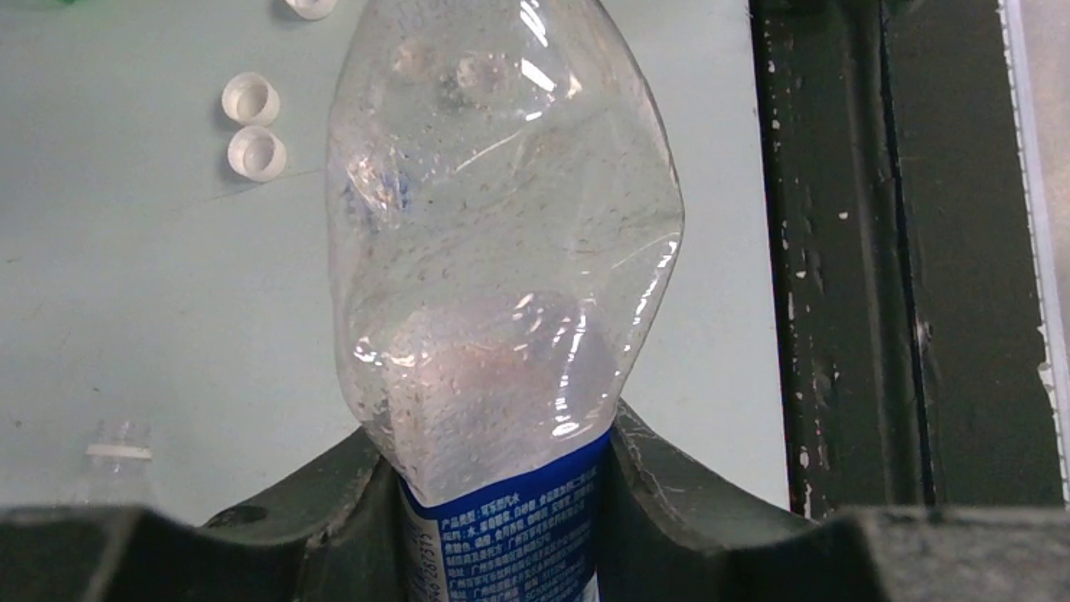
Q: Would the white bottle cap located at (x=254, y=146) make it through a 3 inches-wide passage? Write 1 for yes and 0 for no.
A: 1
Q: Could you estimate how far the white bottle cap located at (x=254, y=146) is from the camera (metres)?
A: 0.377 metres
